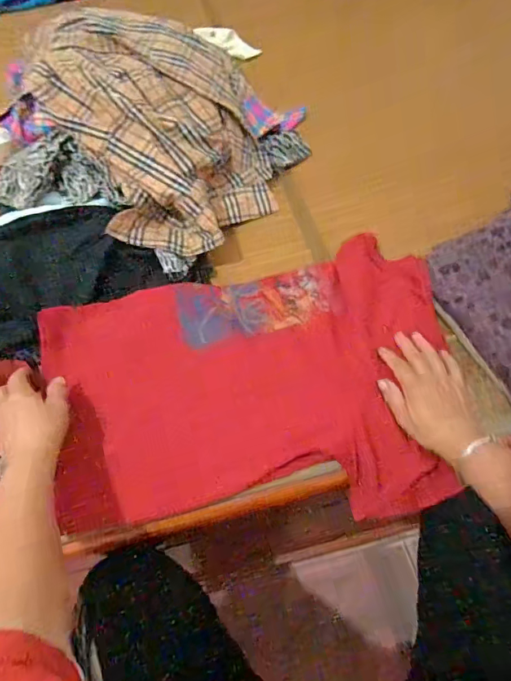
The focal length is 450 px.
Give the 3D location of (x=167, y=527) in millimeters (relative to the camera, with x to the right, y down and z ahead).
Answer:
(-110, 235, 567)

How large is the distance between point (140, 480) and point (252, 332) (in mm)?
240

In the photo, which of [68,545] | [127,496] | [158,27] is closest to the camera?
[68,545]

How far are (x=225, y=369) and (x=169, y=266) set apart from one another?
168 millimetres

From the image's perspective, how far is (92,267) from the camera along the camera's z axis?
2.049 ft

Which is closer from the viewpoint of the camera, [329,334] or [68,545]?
[68,545]

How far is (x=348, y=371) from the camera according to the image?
0.594 metres

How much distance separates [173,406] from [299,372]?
0.174 m

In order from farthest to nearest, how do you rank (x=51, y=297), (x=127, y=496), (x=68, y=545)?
(x=51, y=297), (x=127, y=496), (x=68, y=545)

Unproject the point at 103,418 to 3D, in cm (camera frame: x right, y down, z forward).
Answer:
(-18.8, 9.7, 56.1)

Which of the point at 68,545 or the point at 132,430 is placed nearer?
the point at 68,545

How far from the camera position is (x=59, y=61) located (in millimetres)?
657

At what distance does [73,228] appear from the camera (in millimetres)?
616

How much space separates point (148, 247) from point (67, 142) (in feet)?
0.668

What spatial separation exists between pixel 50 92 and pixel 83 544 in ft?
1.997

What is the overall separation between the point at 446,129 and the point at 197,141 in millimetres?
470

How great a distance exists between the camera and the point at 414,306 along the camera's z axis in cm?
61.2

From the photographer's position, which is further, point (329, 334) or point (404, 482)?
point (329, 334)

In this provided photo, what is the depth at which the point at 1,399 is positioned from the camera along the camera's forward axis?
514mm

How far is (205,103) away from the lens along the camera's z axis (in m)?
0.702

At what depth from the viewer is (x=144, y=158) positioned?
0.627 m

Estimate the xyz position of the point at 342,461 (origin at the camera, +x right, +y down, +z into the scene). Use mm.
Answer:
(110, 155, 577)

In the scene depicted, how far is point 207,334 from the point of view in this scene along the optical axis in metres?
0.617
